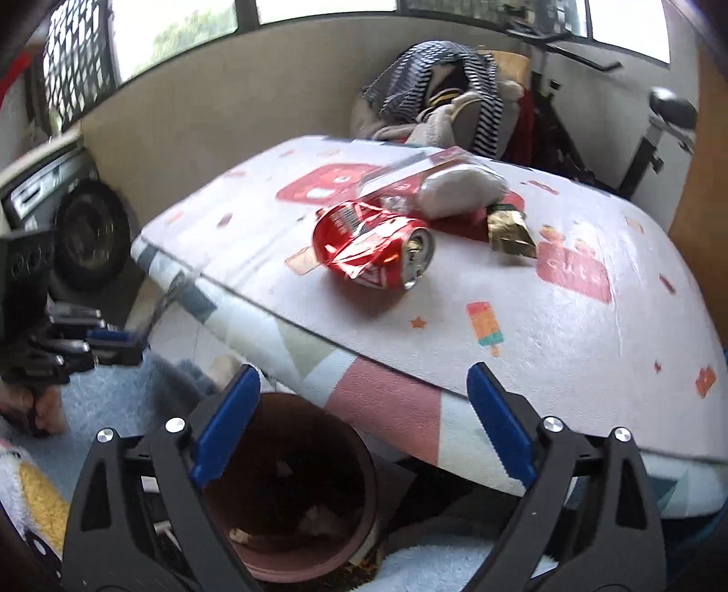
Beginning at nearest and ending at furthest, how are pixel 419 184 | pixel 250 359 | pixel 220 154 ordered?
pixel 250 359, pixel 419 184, pixel 220 154

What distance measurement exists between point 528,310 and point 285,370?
21.1 cm

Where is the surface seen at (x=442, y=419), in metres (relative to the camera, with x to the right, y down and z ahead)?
(0.051, 0.083, 0.164)

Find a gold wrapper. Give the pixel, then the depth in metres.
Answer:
(510, 230), 0.260 metres

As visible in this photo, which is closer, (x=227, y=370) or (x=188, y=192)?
(x=227, y=370)

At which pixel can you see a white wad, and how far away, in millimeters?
[460, 187], 288 millimeters

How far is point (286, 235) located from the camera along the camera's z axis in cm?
35.1

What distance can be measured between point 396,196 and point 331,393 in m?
0.235

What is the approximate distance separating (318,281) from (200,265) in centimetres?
18.8

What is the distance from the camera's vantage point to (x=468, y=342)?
0.656 feet

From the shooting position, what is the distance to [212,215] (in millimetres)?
450

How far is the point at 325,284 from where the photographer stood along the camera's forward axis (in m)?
0.269

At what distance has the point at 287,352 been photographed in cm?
22.1

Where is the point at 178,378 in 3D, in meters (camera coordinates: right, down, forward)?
(-0.311, 0.144, 0.377)

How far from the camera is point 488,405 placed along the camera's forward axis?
3.63 inches

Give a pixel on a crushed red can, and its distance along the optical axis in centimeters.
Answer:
(373,248), 22.3 centimeters

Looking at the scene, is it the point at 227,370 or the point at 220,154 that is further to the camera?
the point at 220,154

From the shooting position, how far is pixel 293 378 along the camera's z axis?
0.209 metres

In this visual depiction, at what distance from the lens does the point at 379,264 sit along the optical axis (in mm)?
218

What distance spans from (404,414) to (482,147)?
0.783 meters
